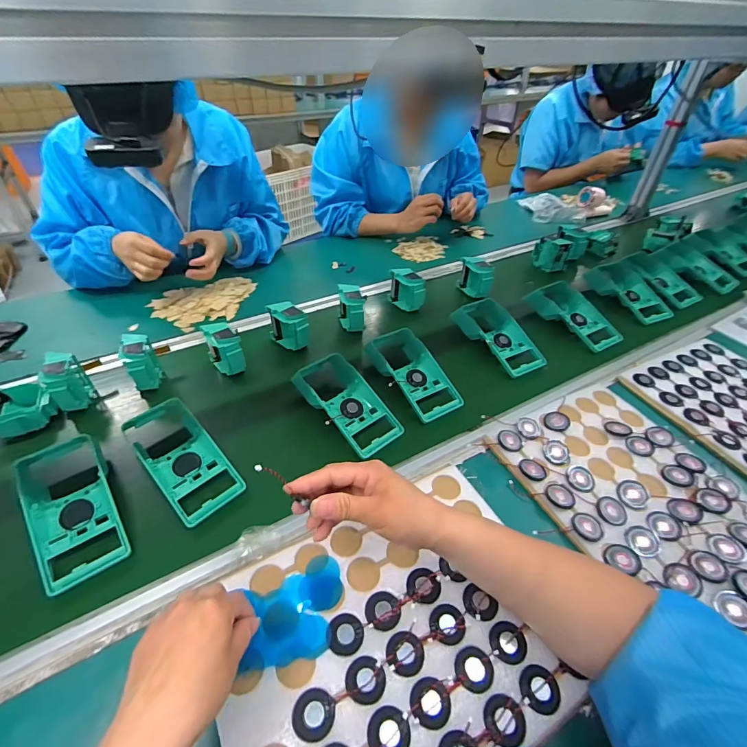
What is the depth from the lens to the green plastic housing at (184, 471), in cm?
51.3
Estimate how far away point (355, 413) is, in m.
0.571
